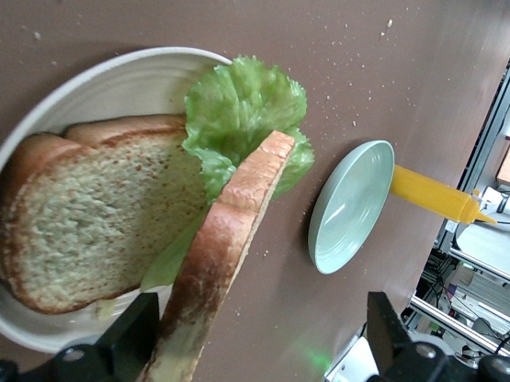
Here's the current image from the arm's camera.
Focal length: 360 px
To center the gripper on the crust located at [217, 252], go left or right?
left
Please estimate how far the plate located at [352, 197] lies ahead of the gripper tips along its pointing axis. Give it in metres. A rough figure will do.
0.36 metres
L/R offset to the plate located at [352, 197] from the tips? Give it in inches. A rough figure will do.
4 inches right
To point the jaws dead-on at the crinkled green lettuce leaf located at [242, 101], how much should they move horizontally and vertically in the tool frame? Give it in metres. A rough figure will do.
0.02 metres left, 0.10 metres up
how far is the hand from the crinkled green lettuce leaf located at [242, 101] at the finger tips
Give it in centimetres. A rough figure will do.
12 centimetres
